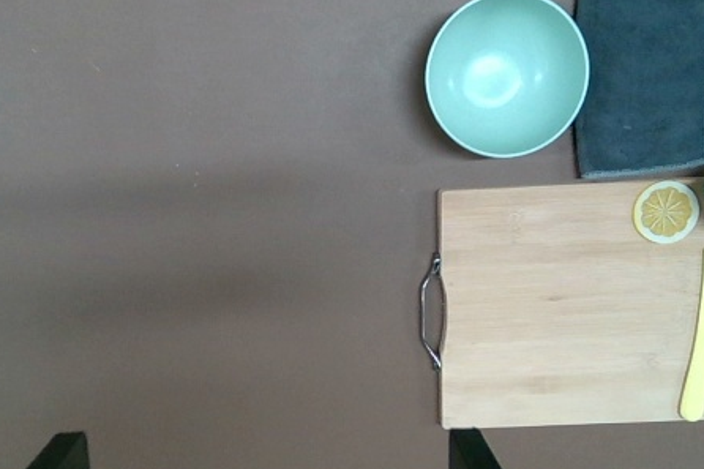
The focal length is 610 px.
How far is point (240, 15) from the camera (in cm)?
54.0
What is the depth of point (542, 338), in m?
0.58
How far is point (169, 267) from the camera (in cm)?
58.3
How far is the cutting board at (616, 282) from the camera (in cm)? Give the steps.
Actual size ~ 23.8 cm
Edge pixels: (613, 181), (622, 423)
Size in pixels = sqrt((622 - 613)**2 + (423 - 181)**2) = 242 px
Distance = focal length * actual size / size in pixels = 610 * 23.8 / 242 = 60.0 cm
